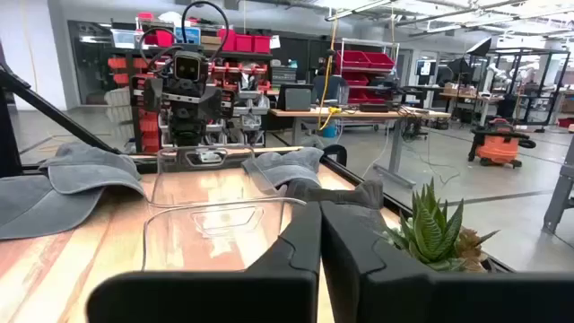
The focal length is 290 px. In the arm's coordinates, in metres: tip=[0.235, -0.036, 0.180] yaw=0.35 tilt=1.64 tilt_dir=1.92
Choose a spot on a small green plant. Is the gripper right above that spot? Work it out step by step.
Small green plant: pixel (429, 237)
Spot straight below the gripper: below the image
Gap right in the image ≈ 0.135 m
Gap up in the image ≈ 0.159 m
Image right, in the arm's axes = (cos(yaw), sin(yaw)) = (cos(0.35), sin(0.35)) = (0.939, 0.343)
Image up, in the arm's axes = (-sin(yaw), cos(yaw)) = (-0.343, 0.939)
Move = gap right × image right + gap up × image up = 0.135 × (0.939, 0.343) + 0.159 × (-0.343, 0.939) = (0.072, 0.196) m
Target = tip + move = (0.235, -0.036) + (0.072, 0.196) = (0.307, 0.160) m
Distance to move = √(0.072² + 0.196²) = 0.209 m
Lined up (within 0.02 m)? 0.209 ≥ 0.02, so no
